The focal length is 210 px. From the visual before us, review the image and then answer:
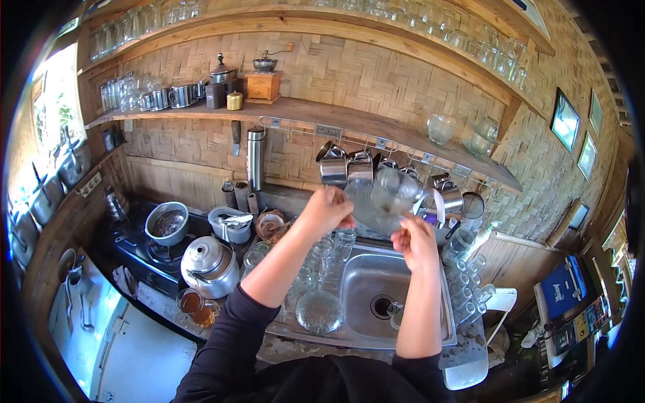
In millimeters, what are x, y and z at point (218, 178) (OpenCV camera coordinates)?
(-455, -123, 788)

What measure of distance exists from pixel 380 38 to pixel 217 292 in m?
0.891

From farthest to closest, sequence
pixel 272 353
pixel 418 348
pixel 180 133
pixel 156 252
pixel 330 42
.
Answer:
pixel 180 133 → pixel 156 252 → pixel 330 42 → pixel 272 353 → pixel 418 348

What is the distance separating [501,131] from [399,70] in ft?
1.569

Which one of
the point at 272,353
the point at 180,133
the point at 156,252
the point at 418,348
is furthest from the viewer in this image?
the point at 180,133

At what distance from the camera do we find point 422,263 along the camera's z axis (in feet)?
1.009

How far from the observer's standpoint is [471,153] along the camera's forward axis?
551 mm

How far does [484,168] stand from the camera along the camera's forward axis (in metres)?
0.511

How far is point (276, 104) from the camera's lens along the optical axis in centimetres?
54.6

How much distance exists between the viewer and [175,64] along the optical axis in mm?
525

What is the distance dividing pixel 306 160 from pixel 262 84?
32.4cm

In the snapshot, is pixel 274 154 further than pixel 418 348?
Yes

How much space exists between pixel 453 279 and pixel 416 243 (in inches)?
22.30

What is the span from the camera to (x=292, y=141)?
0.705m

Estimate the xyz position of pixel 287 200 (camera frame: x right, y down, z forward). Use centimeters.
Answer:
(-13.9, -2.4, 73.7)

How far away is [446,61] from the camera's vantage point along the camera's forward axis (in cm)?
46.0

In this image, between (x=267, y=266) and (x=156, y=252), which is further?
(x=156, y=252)

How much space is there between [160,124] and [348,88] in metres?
0.848

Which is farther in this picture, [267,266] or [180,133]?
[180,133]

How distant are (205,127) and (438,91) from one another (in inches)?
34.73

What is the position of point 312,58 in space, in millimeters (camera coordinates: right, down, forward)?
(-43, -477, 536)

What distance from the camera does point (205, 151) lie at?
741 mm

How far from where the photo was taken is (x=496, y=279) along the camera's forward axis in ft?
3.001
